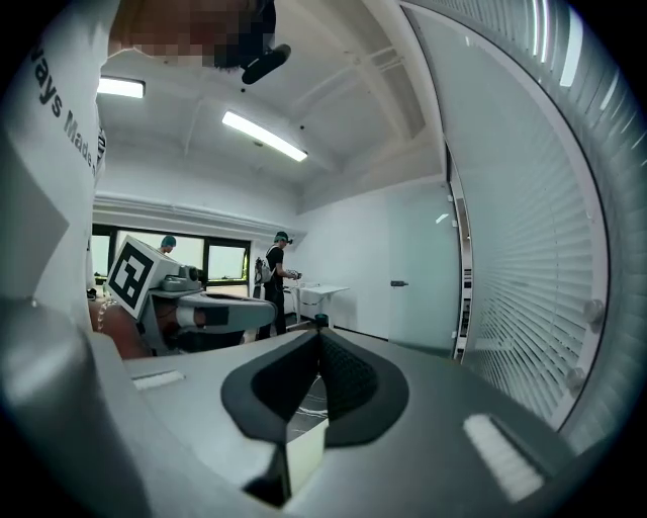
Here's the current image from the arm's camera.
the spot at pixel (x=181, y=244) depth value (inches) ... 83.3
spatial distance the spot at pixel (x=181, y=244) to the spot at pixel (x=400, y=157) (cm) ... 395.3
